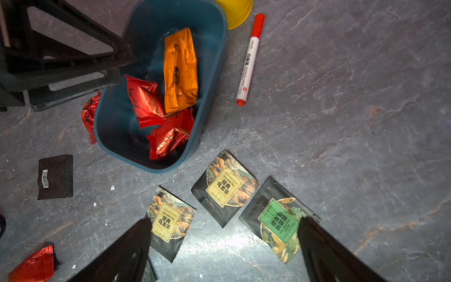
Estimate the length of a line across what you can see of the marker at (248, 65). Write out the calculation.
True size ~ 14.6 cm
Opposite edges: (239, 106), (260, 14)
Size in the image = sqrt((260 - 239)**2 + (106 - 14)**2) = 94 px
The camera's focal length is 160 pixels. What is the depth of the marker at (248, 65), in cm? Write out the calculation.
Depth = focal length * true size / size in the image = 160 * 14.6 / 94 = 24.9 cm
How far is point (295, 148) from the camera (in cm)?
24.7
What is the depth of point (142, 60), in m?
0.287
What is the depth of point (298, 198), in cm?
24.0
